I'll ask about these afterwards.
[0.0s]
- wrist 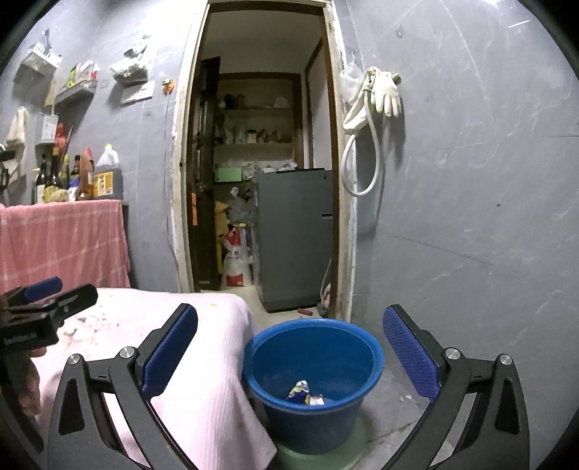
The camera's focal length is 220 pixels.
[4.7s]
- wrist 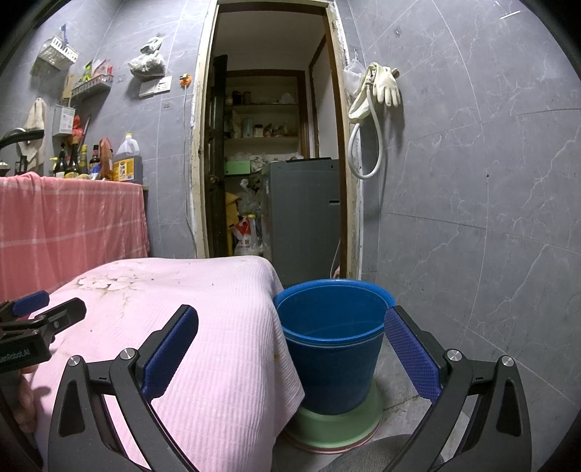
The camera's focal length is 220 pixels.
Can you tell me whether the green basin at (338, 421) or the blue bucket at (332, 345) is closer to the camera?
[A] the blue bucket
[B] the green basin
A
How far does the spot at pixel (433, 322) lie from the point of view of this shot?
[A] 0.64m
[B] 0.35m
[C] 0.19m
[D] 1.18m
A
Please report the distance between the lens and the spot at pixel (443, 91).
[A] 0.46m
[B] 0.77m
A
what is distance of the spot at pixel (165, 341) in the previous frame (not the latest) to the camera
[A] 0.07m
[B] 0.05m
A
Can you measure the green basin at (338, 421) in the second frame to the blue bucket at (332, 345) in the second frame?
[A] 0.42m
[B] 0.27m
B
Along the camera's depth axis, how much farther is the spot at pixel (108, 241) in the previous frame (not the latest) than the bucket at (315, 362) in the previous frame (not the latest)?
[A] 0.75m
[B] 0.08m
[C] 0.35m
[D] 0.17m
B
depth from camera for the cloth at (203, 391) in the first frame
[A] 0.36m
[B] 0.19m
B
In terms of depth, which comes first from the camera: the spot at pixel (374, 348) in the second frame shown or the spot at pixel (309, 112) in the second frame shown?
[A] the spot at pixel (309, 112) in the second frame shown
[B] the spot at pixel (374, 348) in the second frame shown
B
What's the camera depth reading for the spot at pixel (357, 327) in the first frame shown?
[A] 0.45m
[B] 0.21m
A
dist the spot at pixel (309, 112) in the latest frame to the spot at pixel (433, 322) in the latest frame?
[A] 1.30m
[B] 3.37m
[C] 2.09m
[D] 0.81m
C
